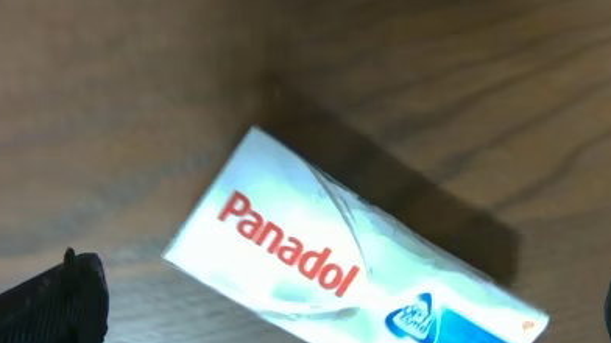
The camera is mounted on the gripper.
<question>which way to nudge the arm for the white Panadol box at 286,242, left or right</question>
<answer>Left.</answer>
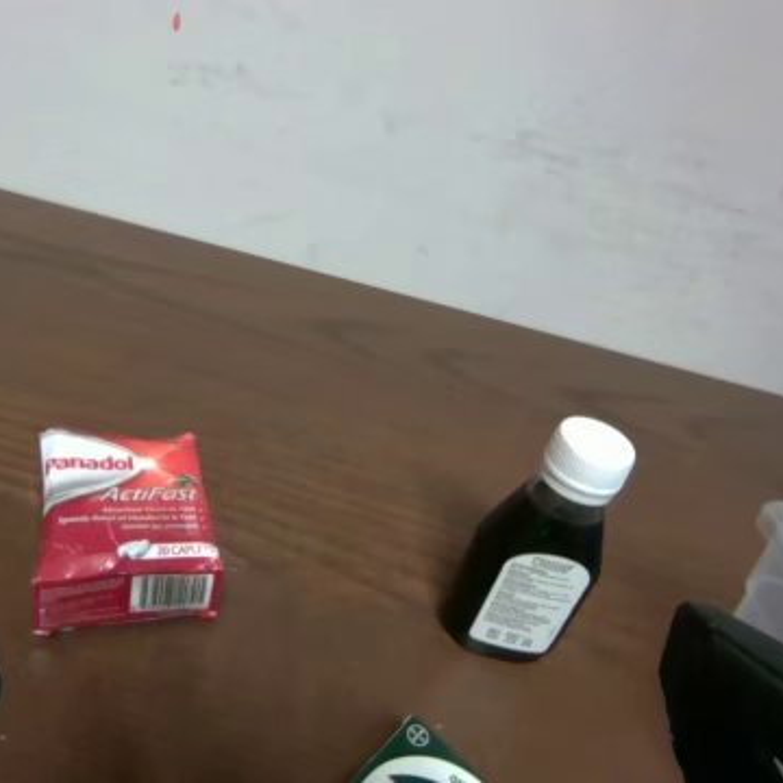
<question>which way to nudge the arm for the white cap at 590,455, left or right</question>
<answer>Right.</answer>
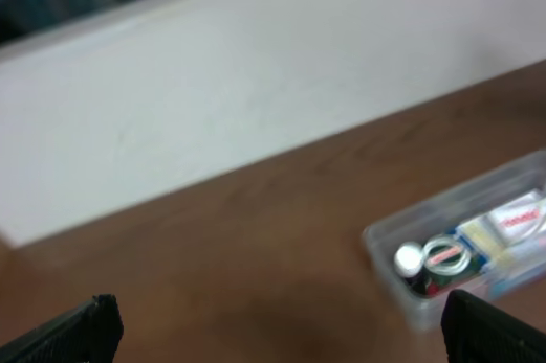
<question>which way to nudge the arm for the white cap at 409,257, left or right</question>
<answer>Right.</answer>
